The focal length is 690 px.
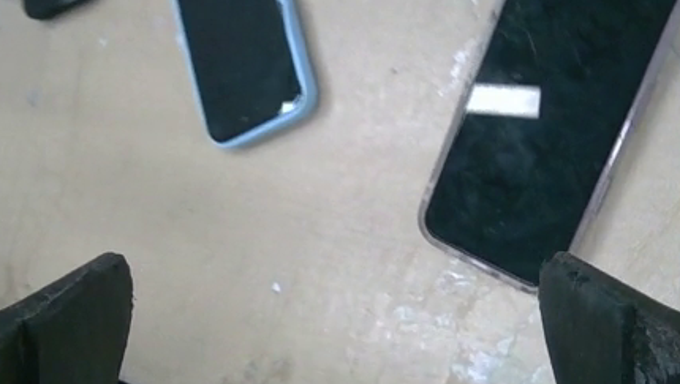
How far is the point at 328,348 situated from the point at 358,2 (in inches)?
7.31

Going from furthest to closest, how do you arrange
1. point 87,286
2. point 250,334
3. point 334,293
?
point 250,334 → point 334,293 → point 87,286

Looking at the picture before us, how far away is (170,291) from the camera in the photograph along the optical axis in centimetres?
43.7

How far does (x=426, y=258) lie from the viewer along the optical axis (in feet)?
1.12

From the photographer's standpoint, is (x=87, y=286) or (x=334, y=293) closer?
(x=87, y=286)

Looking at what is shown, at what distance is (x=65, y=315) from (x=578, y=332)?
3.52 inches

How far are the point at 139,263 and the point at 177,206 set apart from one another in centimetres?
5.2

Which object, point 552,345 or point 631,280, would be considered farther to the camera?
point 631,280

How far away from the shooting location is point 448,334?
337 millimetres

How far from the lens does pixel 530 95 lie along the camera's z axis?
302 mm

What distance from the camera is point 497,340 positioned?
12.77 inches

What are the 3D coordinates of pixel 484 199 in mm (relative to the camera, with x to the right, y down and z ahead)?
(66, 4, 315)

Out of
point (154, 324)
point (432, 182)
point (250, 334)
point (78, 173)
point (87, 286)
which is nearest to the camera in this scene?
point (87, 286)

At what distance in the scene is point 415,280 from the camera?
0.35m

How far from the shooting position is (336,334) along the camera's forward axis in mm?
372

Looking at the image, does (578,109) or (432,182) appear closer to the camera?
(578,109)

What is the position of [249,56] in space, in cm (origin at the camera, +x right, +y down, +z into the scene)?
(-5.0, -7.5, 38.0)

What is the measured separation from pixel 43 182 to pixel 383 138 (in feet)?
0.93

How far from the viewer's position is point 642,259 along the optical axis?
28.9 centimetres

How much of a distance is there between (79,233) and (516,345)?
1.029 ft

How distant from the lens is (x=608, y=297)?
112 millimetres

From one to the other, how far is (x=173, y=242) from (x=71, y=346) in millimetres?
325

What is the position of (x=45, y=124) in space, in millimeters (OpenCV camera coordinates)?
(-214, -49, 498)
